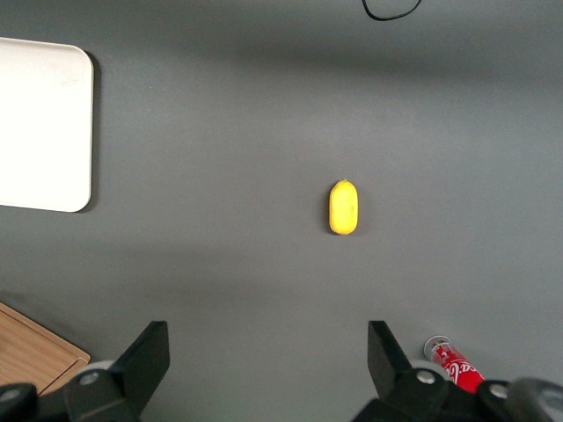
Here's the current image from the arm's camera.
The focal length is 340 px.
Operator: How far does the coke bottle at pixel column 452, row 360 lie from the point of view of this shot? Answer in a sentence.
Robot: The coke bottle at pixel column 452, row 360 has a depth from the camera of 54.0 centimetres.
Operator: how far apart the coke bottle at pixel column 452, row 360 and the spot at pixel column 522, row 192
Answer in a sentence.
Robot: The 3D distance between the coke bottle at pixel column 452, row 360 and the spot at pixel column 522, row 192 comes to 30.8 centimetres.
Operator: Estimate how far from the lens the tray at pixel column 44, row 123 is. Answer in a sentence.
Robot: The camera's distance to the tray at pixel column 44, row 123 comes out to 55.2 centimetres.
